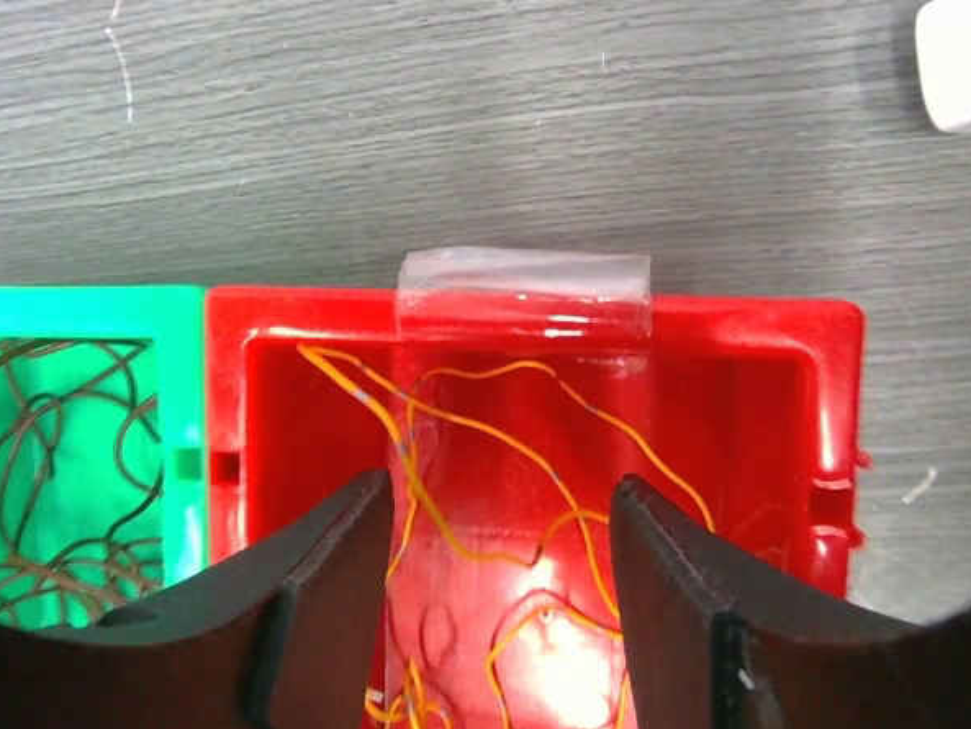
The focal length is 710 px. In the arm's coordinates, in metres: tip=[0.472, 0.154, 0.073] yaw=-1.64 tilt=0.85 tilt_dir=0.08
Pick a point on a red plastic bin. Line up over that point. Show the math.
Red plastic bin: pixel (704, 410)
Going straight down, the gripper lands at: (531, 458)
Error right in the picture ~ 0.047 m
Error up in the picture ~ 0.014 m
Picture right, in the arm's axes = (cos(yaw), sin(yaw)) = (cos(-1.64), sin(-1.64)) = (-0.069, -0.998)
Picture up, in the arm's axes = (-sin(yaw), cos(yaw)) = (0.998, -0.069)
Move = error right * picture right + error up * picture up = 0.047 * (-0.069, -0.998) + 0.014 * (0.998, -0.069) = (0.011, -0.048) m
Goal = tip + move = (0.472, 0.154) + (0.011, -0.048) = (0.483, 0.106) m
Length of the move = sqrt(0.011**2 + (-0.048)**2) = 0.049 m
Lined up already (within 0.02 m)? 0.049 >= 0.02, so no
